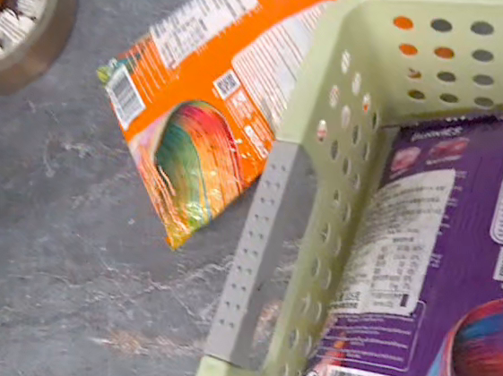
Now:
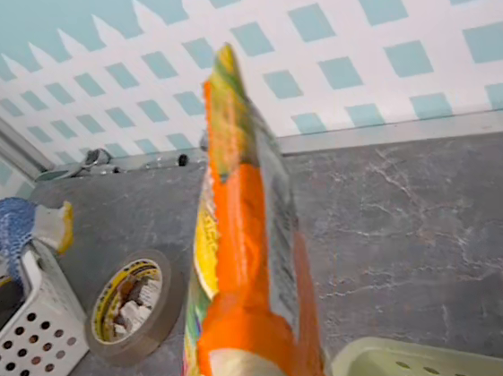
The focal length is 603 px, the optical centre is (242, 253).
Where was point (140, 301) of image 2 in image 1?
[19, 10]
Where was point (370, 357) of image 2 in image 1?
[366, 13]
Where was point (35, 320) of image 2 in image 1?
out of view
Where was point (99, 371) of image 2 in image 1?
out of view
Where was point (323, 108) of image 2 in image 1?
out of view
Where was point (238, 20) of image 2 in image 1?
out of view
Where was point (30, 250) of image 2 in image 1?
out of view
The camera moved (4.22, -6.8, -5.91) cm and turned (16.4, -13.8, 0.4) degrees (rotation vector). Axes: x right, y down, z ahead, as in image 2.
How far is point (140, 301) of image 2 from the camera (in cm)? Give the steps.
Same point in image 1: (19, 10)
Lens distortion: small, but non-square pixels can throw off triangulation
Estimated depth ≈ 54.3 cm
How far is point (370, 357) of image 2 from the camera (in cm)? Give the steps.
Same point in image 1: (366, 13)
Lens distortion: small, but non-square pixels can throw off triangulation
Estimated depth ≈ 29.2 cm
